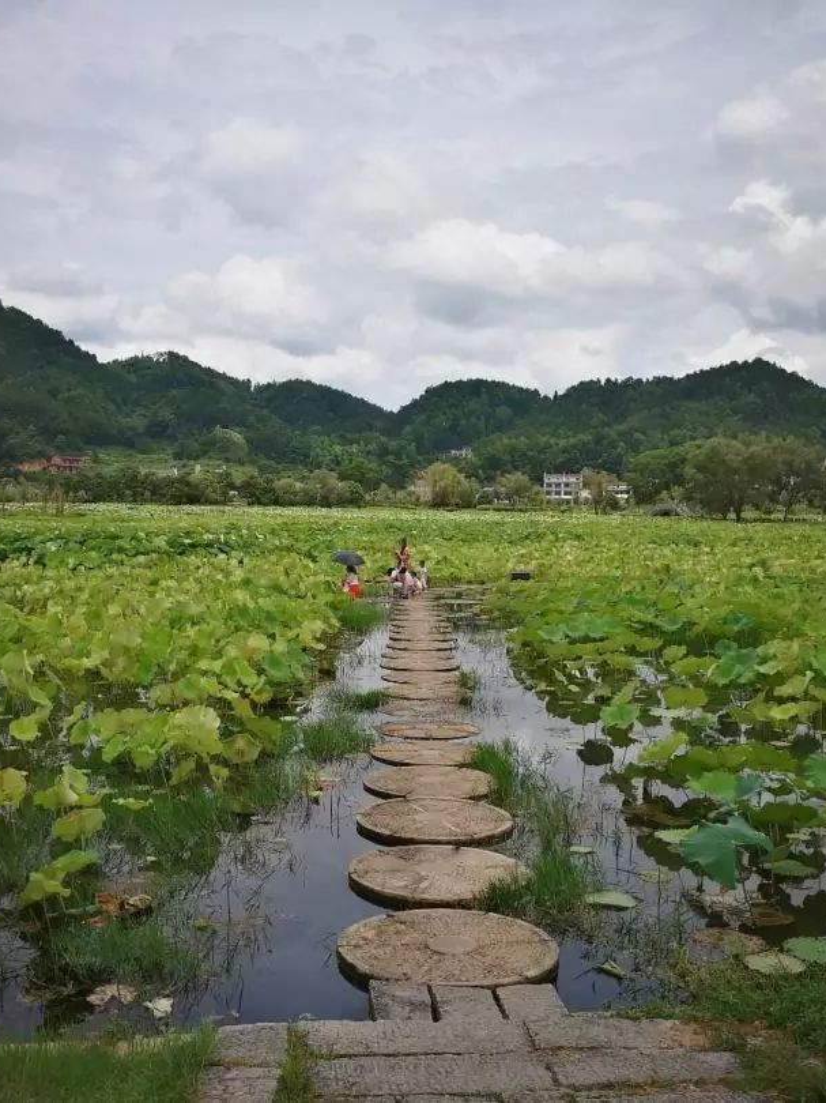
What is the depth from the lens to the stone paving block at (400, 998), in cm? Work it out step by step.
Edges: (369, 1000), (432, 1001)
True size across the line of sight ≈ 17.8 cm
Apparent size = sqrt((432 - 369)^2 + (1001 - 1000)^2) = 63 px
Focal length ≈ 1030 px
Distance from the camera = focal length * true size / apparent size = 1030 * 17.8 / 63 = 291.0 cm
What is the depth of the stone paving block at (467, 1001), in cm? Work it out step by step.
Edges: (434, 1004), (498, 1004)
True size across the line of sight ≈ 17.8 cm
Apparent size = 498 - 434 = 64 px
Distance from the camera = focal length * true size / apparent size = 1030 * 17.8 / 64 = 286.5 cm
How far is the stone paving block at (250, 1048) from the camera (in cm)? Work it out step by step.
Edges: (212, 1045), (287, 1045)
True size across the line of sight ≈ 18.7 cm
Apparent size = 287 - 212 = 75 px
Distance from the camera = focal length * true size / apparent size = 1030 * 18.7 / 75 = 256.8 cm
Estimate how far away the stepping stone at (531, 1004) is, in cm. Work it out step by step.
Edges: (499, 1005), (561, 998)
True size across the line of sight ≈ 17.5 cm
Apparent size = sqrt((561 - 499)^2 + (1005 - 998)^2) = 62 px
Distance from the camera = focal length * true size / apparent size = 1030 * 17.5 / 62 = 290.7 cm
